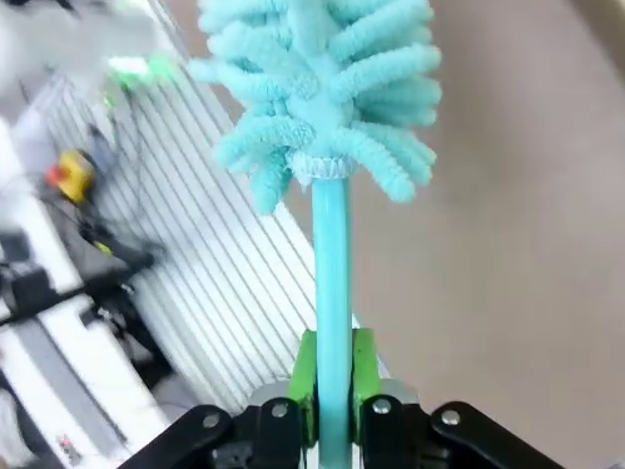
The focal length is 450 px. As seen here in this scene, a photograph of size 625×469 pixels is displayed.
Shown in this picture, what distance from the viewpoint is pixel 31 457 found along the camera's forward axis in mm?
1217

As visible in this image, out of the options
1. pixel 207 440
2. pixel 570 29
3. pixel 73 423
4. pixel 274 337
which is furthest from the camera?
pixel 73 423

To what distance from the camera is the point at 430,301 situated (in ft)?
1.70

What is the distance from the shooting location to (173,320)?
0.86 m

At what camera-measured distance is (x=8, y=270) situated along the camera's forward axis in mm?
889

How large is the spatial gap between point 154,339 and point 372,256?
0.57m

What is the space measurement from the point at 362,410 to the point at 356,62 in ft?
0.27

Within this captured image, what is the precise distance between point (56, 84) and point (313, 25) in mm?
1023

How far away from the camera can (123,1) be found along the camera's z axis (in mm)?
749

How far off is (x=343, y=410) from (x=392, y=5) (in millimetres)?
104

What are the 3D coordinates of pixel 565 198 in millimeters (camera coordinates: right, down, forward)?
(272, -37, 432)

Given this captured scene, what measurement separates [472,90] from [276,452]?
1.467 ft

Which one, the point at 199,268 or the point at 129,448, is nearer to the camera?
the point at 199,268

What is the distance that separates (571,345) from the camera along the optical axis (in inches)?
18.13

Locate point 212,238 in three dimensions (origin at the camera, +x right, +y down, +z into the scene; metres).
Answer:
(-0.177, 0.008, 0.785)

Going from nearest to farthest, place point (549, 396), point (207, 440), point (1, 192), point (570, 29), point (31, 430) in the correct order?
point (207, 440) < point (570, 29) < point (549, 396) < point (1, 192) < point (31, 430)

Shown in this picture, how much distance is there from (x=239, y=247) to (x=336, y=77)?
683mm

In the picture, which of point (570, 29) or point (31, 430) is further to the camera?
point (31, 430)

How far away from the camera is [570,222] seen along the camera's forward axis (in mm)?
435

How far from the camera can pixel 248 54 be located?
9.9 centimetres

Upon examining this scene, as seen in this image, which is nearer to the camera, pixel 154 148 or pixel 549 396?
pixel 549 396

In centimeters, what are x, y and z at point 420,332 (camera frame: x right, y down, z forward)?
(13.1, 12.0, 53.1)

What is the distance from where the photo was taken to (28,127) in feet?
3.05
